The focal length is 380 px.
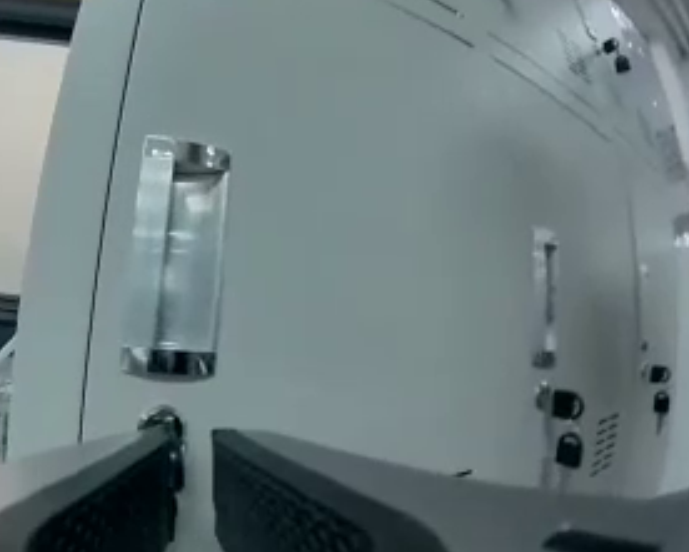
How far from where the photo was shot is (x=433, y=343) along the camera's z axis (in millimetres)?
241

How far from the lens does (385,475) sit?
0.285ft

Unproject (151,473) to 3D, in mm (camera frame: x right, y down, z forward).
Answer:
(-46, 53, 84)

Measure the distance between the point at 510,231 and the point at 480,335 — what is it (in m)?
0.09

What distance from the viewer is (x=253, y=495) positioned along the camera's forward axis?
0.310ft

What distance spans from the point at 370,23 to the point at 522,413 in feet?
0.99

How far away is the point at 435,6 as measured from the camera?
286mm

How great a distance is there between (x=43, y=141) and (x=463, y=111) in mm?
1010

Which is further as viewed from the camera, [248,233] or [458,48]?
[458,48]

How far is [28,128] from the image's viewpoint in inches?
27.92

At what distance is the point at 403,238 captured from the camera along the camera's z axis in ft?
0.76

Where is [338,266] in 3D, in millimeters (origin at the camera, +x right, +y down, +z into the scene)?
(-3, -5, 202)

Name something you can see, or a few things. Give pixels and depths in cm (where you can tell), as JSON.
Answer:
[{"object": "recessed handle", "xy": [178, 261], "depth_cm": 15.2}, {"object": "end locker door", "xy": [373, 196], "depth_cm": 22.0}, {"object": "key", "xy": [161, 425]}]

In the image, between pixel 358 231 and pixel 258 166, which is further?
pixel 358 231

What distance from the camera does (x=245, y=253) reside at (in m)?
0.17

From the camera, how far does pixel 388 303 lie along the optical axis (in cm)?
22.1

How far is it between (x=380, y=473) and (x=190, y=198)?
0.13 meters

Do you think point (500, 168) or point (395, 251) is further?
point (500, 168)
